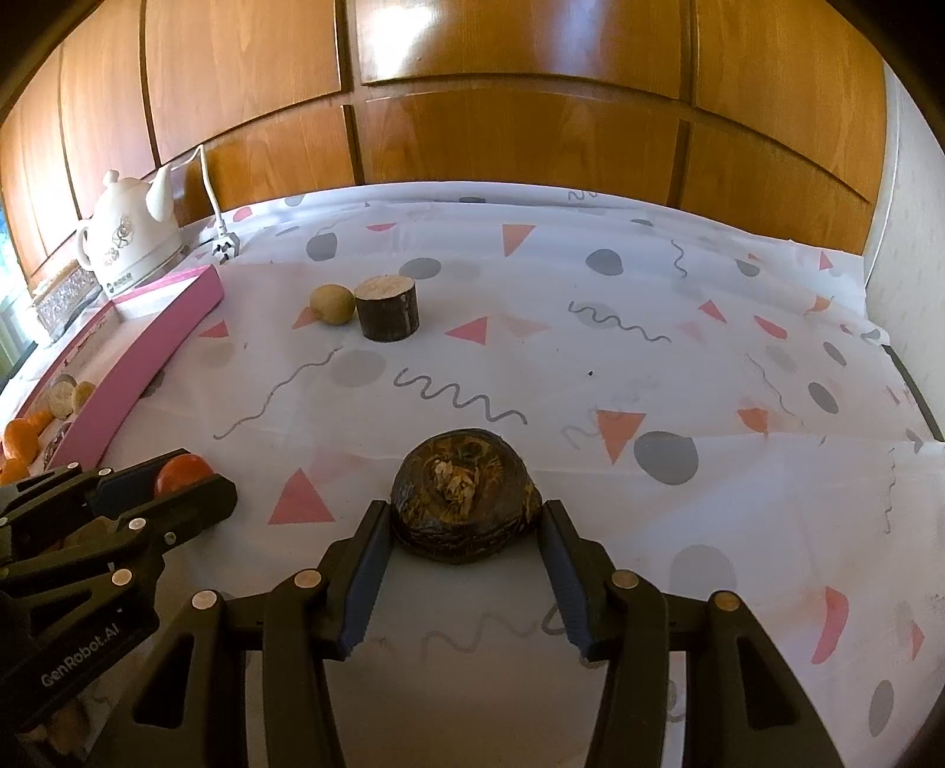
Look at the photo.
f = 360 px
<question>How broad is the dark brown fruit at column 464, row 494?</question>
<answer>4.6 centimeters.</answer>
<question>Identify the one closer to the camera: the tan round fruit at column 329, row 302 or the red tomato.</question>
<answer>The red tomato.</answer>
